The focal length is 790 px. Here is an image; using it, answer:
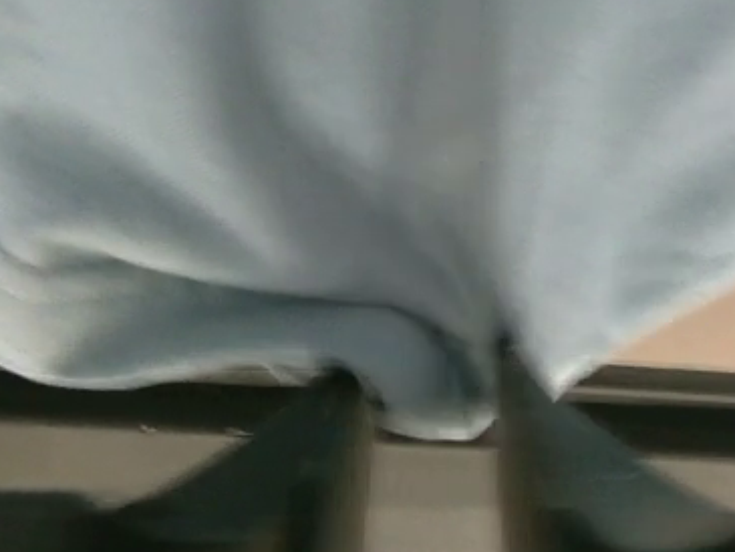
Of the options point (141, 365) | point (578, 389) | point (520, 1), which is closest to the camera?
point (520, 1)

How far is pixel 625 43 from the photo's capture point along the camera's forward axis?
104mm

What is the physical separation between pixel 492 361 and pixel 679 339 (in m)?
0.057

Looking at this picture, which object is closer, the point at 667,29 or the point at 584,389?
the point at 667,29

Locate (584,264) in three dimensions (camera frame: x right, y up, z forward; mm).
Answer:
(37, 2, 132)

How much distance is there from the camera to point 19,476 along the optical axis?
214 mm

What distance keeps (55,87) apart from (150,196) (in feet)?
0.068

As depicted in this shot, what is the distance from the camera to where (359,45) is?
0.352ft

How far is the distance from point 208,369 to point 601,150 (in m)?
0.079

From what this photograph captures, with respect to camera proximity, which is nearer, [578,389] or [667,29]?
[667,29]

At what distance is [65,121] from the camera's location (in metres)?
0.119

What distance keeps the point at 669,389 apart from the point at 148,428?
12.8 cm

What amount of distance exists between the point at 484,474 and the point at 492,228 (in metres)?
0.107

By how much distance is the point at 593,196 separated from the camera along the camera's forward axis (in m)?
0.122

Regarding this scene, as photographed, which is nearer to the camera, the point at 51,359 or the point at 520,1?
the point at 520,1

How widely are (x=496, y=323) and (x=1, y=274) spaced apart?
86mm

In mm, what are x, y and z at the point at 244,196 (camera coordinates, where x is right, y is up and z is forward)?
(-19, 12, 124)

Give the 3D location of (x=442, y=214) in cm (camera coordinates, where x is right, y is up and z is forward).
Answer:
(1.2, 1.0, 12.7)

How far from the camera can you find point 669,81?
0.107m

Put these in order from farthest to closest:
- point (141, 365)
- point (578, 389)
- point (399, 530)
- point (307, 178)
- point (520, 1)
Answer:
1. point (399, 530)
2. point (578, 389)
3. point (141, 365)
4. point (307, 178)
5. point (520, 1)

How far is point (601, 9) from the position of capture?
101 mm

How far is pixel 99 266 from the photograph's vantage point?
13.6 cm

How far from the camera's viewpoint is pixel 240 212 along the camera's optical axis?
12.5 centimetres
